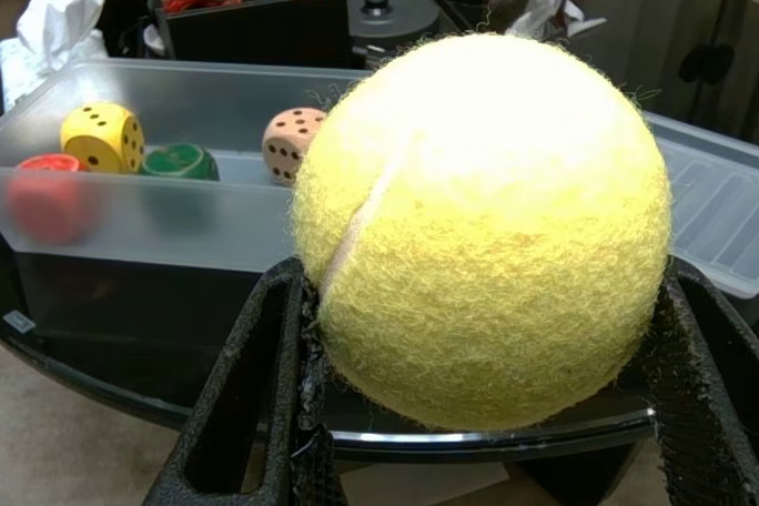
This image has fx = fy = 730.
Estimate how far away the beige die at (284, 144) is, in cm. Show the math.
Actual size: about 5.4 cm
Opposite edges: (272, 171), (302, 108)
Size in the image = sqrt((302 - 272)^2 + (171 - 108)^2) = 70 px
Depth = focal length * actual size / size in the image = 730 * 5.4 / 70 = 56.3 cm
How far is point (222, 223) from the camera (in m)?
0.469
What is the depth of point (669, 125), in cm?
62.1
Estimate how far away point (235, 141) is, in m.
0.610
